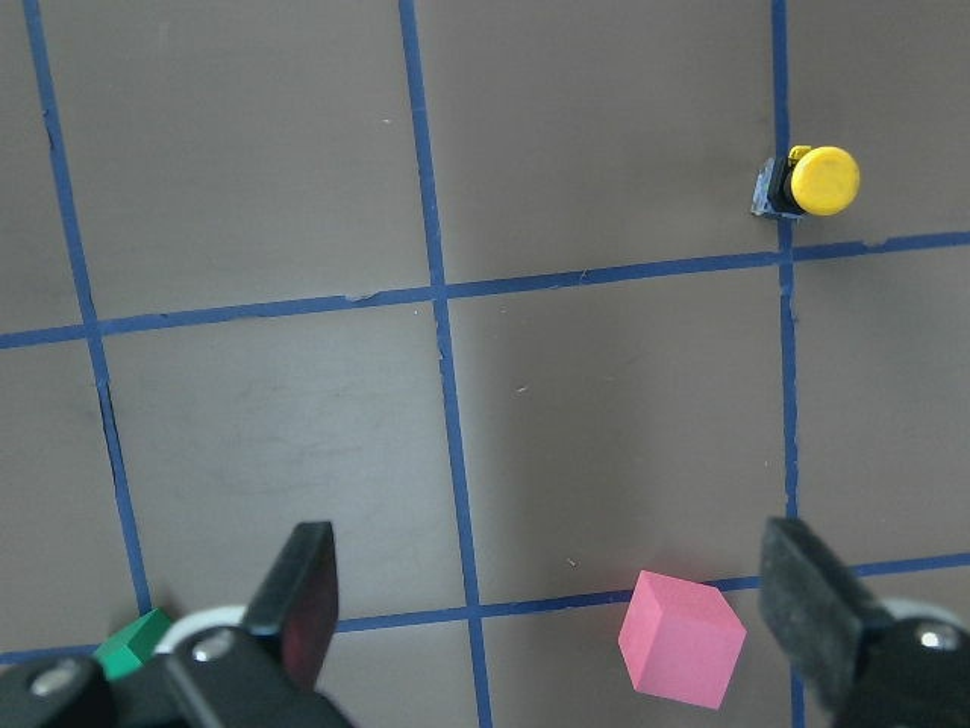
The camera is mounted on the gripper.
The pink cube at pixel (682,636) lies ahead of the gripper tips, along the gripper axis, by 26.6 centimetres.
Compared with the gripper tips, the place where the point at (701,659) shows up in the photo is lower.
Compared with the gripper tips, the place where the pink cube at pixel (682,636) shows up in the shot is lower.
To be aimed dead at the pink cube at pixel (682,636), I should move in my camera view down.
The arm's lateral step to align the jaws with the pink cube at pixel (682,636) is 10.2 centimetres to the right.
